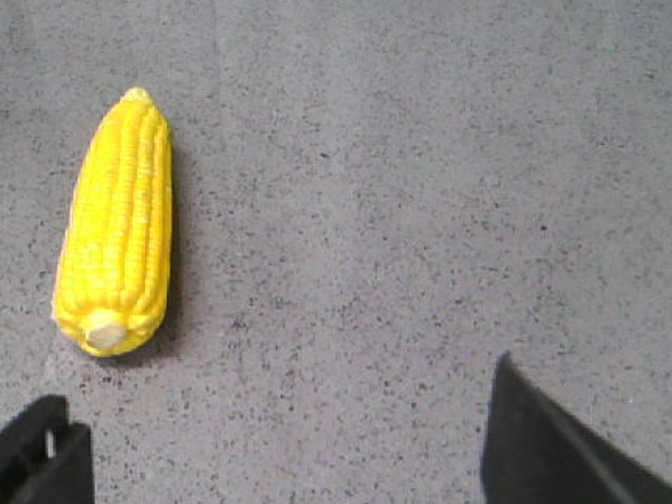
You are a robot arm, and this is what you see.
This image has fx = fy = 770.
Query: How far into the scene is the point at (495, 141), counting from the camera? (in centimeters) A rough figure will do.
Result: 46 cm.
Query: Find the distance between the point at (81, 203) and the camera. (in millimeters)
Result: 345 mm.
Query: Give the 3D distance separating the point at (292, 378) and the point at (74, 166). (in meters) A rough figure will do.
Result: 0.19 m.
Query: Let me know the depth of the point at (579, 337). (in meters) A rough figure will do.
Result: 0.36 m.
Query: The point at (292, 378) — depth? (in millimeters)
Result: 336 mm.
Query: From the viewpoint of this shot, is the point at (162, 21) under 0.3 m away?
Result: No.
